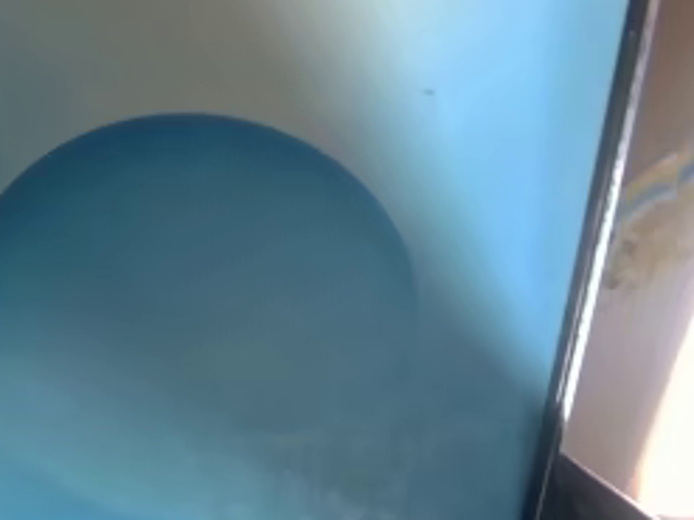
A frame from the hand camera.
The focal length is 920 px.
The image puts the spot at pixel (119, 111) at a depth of 7 cm.
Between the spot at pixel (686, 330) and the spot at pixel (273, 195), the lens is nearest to the spot at pixel (273, 195).
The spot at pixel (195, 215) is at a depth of 8 cm.
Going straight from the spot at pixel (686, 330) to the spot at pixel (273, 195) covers 288 cm.
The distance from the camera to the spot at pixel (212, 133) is 8 cm.
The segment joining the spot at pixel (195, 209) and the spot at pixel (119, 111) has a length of 1 cm.
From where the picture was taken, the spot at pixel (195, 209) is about 8 cm away.
